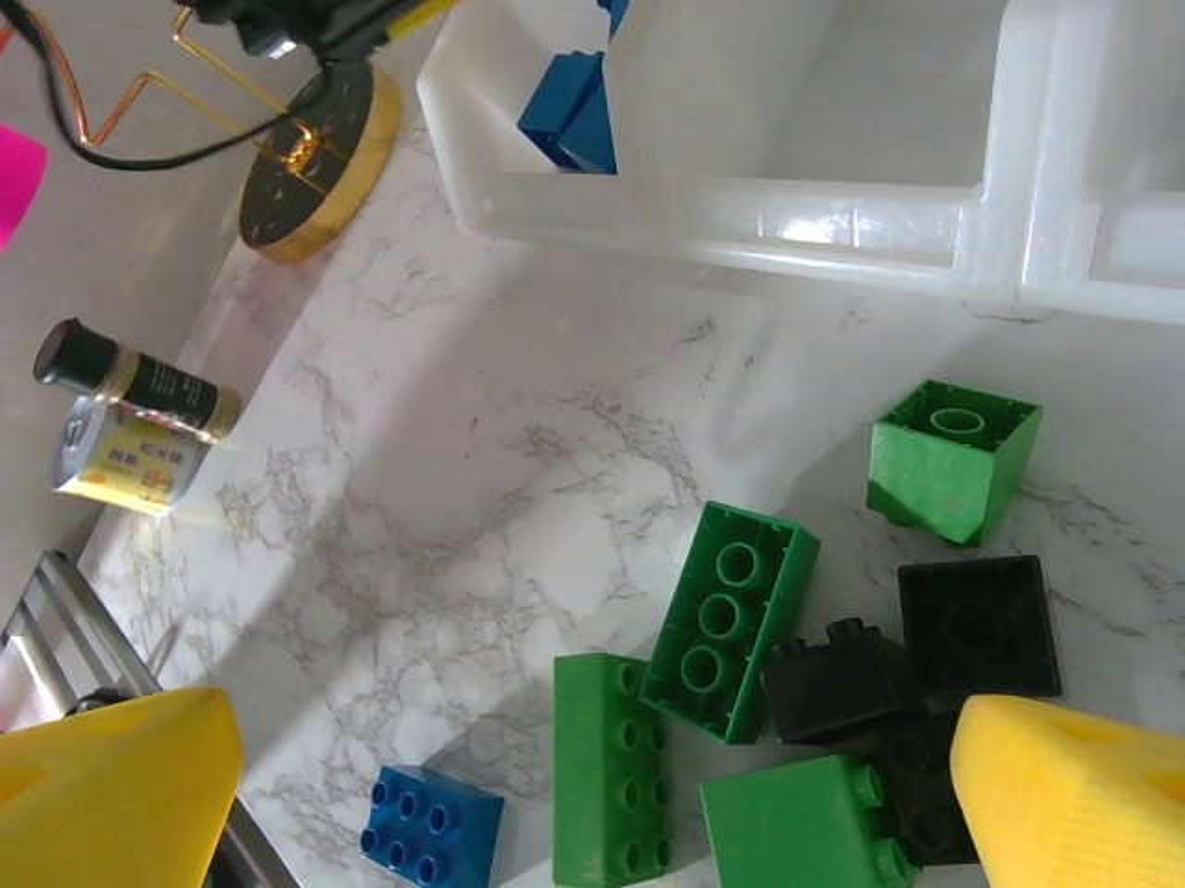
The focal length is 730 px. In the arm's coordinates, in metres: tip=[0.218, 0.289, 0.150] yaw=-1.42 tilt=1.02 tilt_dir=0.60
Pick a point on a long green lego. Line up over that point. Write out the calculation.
Long green lego: pixel (791, 824)
Going straight down, the gripper lands at: (863, 761)
Gap right in the image ≈ -0.017 m
Gap up in the image ≈ -0.014 m
Image right, in the arm's axes = (cos(yaw), sin(yaw)) = (cos(-1.42), sin(-1.42)) = (0.150, -0.989)
Image up, in the arm's axes = (-sin(yaw), cos(yaw)) = (0.989, 0.150)
Move = gap right * image right + gap up * image up = -0.017 * (0.150, -0.989) + (-0.014) * (0.989, 0.150) = (-0.016, 0.015) m
Goal = tip + move = (0.218, 0.289) + (-0.016, 0.015) = (0.202, 0.304) m
Length of the move = sqrt((-0.016)^2 + 0.015^2) = 0.022 m
Lined up already (within 0.02 m)? 0.022 >= 0.02, so no
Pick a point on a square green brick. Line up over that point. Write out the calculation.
Square green brick: pixel (952, 448)
Going straight down, the gripper lands at: (863, 761)
Gap right in the image ≈ 0.035 m
Gap up in the image ≈ 0.071 m
Image right, in the arm's axes = (cos(yaw), sin(yaw)) = (cos(-1.42), sin(-1.42)) = (0.150, -0.989)
Image up, in the arm's axes = (-sin(yaw), cos(yaw)) = (0.989, 0.150)
Move = gap right * image right + gap up * image up = 0.035 * (0.150, -0.989) + 0.071 * (0.989, 0.150) = (0.075, -0.024) m
Goal = tip + move = (0.218, 0.289) + (0.075, -0.024) = (0.293, 0.265) m
Length of the move = sqrt(0.075^2 + (-0.024)^2) = 0.079 m
Lined up already (within 0.02 m)? 0.079 >= 0.02, so no
